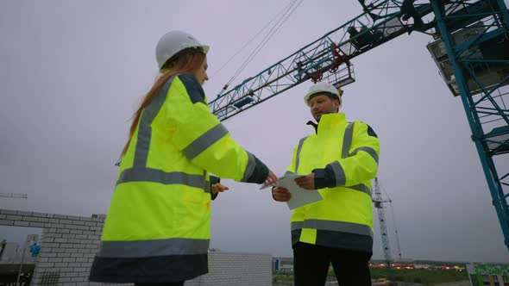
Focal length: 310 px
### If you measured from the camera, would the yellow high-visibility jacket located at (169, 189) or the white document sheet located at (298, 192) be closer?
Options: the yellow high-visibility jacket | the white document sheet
the yellow high-visibility jacket

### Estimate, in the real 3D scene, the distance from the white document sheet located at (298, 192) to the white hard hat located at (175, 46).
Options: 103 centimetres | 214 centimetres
103 centimetres

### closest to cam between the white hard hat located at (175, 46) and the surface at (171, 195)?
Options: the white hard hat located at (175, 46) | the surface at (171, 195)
the surface at (171, 195)

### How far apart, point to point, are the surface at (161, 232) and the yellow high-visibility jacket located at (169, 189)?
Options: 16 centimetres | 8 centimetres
16 centimetres

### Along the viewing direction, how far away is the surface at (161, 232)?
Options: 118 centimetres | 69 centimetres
118 centimetres

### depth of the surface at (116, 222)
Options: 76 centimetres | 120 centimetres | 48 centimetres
120 centimetres

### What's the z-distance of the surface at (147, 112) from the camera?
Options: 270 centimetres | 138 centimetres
138 centimetres

